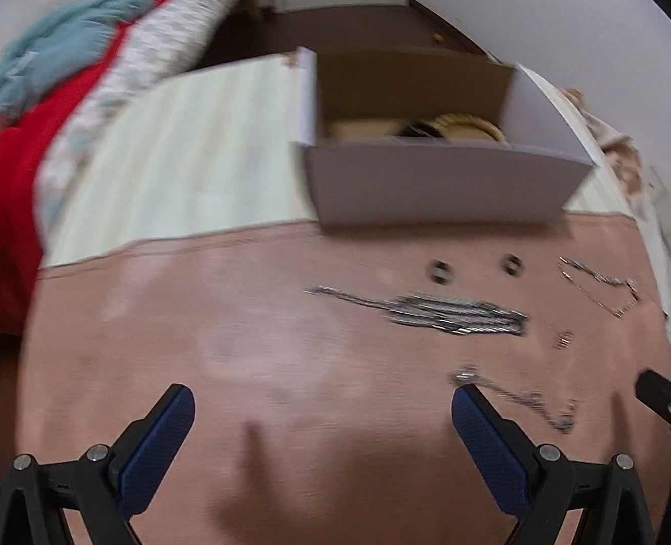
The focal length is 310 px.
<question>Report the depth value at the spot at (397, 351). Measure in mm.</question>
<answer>164 mm</answer>
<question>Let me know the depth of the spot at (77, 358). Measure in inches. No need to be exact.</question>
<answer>7 in</answer>
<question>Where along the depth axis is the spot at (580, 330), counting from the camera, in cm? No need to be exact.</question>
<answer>16 cm</answer>
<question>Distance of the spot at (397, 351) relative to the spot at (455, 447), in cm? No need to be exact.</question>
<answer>6 cm</answer>
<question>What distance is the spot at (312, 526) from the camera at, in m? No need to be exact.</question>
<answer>0.12 m</answer>
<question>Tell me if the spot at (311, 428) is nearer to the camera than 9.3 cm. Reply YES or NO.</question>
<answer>NO</answer>
